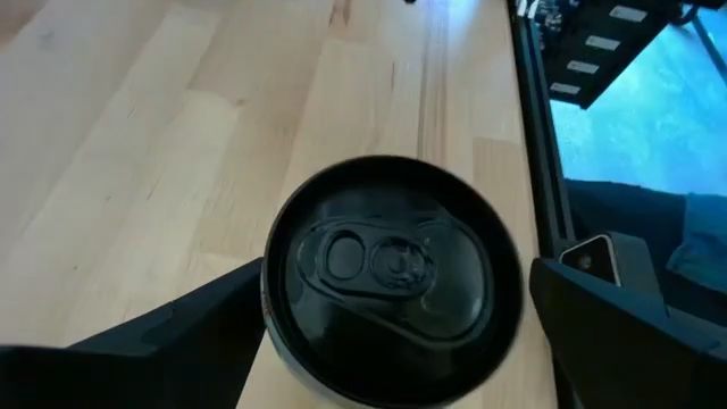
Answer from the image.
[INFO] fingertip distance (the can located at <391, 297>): 1.4 inches
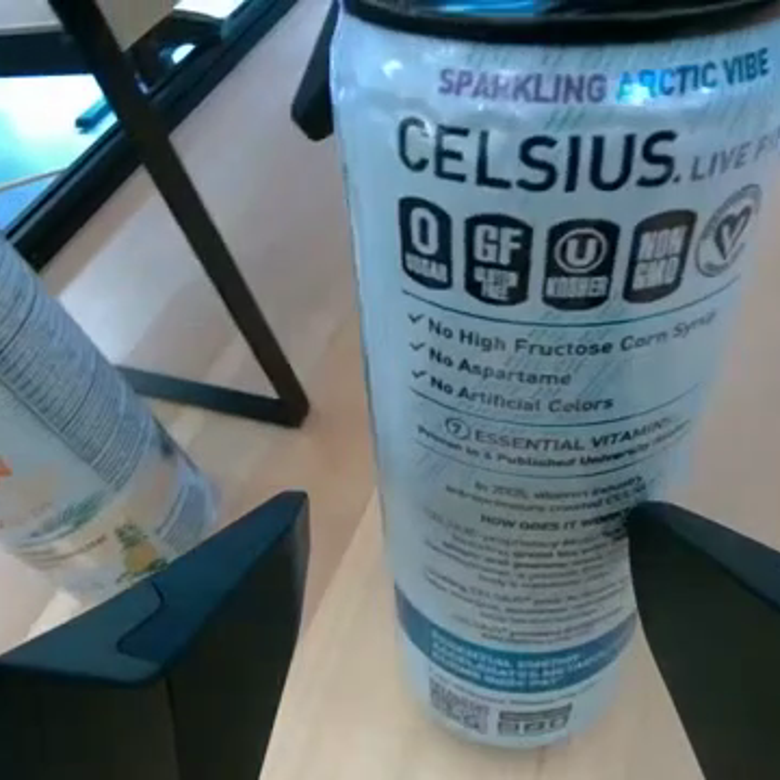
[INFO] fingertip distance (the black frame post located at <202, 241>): 4.9 inches
